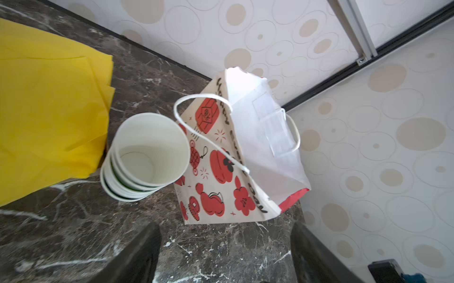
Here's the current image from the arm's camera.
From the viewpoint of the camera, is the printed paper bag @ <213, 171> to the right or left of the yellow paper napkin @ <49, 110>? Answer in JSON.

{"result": "right"}

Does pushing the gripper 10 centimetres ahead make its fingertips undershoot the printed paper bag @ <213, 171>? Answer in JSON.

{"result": true}

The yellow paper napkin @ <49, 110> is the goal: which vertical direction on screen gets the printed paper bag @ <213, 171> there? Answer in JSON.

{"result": "up"}

